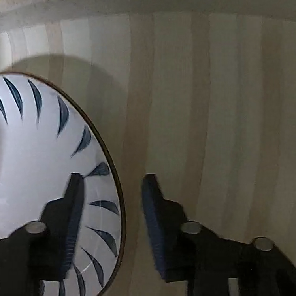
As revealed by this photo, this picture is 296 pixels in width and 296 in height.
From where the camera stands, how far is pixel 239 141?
12.7 centimetres

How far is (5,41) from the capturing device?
154 mm

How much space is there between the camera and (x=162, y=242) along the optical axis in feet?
0.264

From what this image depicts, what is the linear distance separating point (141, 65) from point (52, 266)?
11.3 centimetres

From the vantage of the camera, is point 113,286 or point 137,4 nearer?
point 137,4

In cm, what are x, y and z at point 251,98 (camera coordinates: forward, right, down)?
(12.4, 5.7, -2.5)

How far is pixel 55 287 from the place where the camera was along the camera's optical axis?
0.145 metres

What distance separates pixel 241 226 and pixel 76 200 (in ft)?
0.305

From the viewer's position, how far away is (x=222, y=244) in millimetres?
75

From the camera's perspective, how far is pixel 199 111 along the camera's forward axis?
13.0 centimetres

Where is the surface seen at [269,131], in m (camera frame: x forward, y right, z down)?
(0.123, 0.068, -0.007)

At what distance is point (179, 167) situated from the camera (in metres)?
0.135

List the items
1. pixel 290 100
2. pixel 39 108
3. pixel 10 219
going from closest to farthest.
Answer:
pixel 290 100 < pixel 39 108 < pixel 10 219

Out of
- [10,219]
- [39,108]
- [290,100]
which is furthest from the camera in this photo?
[10,219]

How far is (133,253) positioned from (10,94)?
0.130 m

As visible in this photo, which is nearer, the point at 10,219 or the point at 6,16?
the point at 6,16

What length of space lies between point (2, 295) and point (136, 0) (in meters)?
0.142

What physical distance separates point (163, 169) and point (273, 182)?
64mm

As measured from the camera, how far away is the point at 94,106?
0.470ft

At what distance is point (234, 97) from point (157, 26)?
2.36 inches

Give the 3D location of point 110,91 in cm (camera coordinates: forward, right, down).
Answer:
(14.0, -2.2, -3.3)

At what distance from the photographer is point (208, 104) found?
0.424 ft
